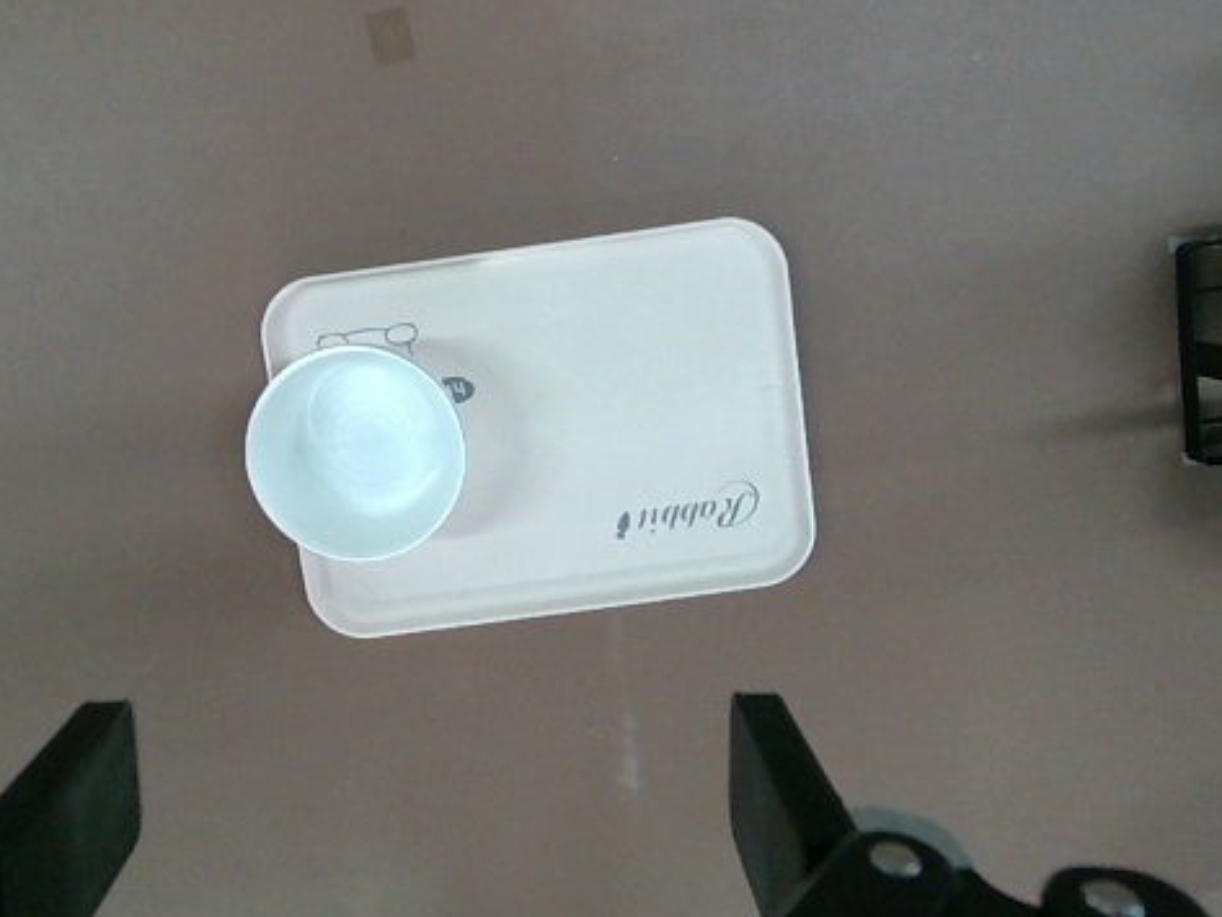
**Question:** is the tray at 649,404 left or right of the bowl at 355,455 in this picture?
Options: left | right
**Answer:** right

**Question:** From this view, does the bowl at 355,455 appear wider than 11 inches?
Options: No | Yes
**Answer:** No

